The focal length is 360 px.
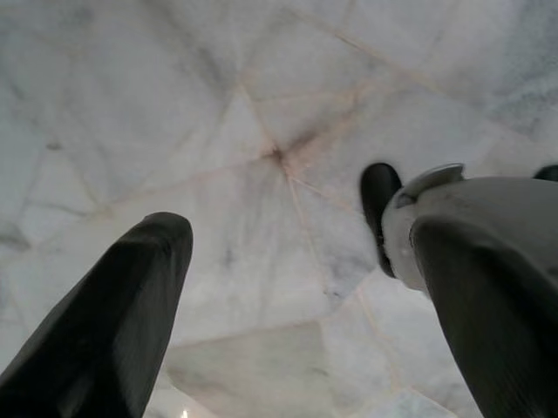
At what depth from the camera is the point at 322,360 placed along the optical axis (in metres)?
0.661

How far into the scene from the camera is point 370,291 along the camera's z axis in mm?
626

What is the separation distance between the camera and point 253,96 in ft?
2.013

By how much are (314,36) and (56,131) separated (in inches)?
21.20

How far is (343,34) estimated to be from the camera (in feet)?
1.882

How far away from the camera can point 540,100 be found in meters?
0.541

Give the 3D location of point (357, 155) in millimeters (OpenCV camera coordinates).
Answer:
(130, -90, 597)

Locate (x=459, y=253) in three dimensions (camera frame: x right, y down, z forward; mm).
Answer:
(40, 10, 79)

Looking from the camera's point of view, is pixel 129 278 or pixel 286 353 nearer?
pixel 129 278

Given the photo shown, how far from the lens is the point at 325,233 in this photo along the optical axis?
0.626 m

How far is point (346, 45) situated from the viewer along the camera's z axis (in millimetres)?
575

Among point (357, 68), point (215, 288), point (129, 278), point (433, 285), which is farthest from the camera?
point (215, 288)

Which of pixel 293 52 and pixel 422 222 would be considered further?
pixel 293 52

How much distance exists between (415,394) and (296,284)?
296 millimetres

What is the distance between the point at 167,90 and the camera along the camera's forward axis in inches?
25.16

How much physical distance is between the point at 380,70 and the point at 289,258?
0.355 meters

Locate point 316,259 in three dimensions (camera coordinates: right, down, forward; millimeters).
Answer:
(64, 91, 635)

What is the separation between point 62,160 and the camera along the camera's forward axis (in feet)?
2.322

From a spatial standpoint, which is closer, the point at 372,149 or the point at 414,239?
the point at 414,239

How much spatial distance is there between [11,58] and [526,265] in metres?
0.954

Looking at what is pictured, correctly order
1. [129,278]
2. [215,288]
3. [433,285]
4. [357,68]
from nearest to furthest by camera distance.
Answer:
1. [129,278]
2. [433,285]
3. [357,68]
4. [215,288]

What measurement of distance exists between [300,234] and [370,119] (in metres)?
0.232

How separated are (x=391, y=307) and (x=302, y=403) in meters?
0.262
